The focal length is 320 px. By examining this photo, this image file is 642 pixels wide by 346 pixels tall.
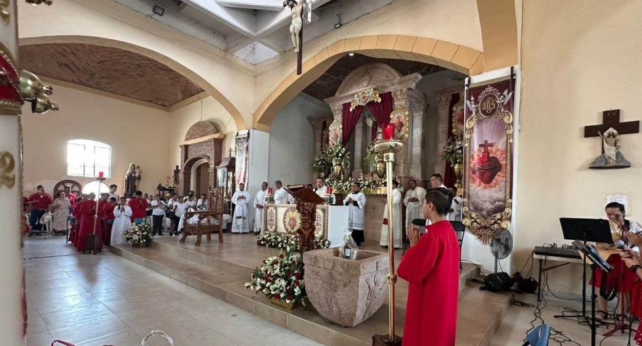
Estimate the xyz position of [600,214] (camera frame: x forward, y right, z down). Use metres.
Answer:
(4.78, 4.26, 0.63)

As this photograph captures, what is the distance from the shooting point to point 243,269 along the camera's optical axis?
530 cm

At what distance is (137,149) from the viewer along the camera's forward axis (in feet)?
49.8

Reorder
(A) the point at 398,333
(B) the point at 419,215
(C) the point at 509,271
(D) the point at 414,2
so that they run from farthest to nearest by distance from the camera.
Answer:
(B) the point at 419,215 > (D) the point at 414,2 > (C) the point at 509,271 > (A) the point at 398,333

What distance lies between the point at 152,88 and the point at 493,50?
1296 centimetres

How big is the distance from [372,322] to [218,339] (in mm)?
1675

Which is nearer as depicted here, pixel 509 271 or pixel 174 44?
pixel 509 271

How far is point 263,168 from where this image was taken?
10735mm

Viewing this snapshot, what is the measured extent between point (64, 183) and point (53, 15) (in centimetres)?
941

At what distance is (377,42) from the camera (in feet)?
23.5

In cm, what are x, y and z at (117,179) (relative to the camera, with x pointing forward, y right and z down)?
(1452, -931, 28)

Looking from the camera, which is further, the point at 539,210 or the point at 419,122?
the point at 419,122

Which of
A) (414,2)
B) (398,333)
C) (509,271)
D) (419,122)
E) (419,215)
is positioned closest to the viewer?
(398,333)

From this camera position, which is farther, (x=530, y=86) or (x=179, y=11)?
(x=179, y=11)

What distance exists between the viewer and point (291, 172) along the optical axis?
12.2 m

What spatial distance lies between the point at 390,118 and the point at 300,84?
2.81 metres

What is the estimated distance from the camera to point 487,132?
218 inches

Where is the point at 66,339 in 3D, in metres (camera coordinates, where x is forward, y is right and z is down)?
(3.31, -2.66, 1.74)

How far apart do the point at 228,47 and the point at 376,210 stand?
21.5 feet

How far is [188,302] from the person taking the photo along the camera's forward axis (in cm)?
450

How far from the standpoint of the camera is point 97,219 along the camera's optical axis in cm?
825

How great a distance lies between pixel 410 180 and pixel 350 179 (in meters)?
1.78

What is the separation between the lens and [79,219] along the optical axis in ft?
28.6
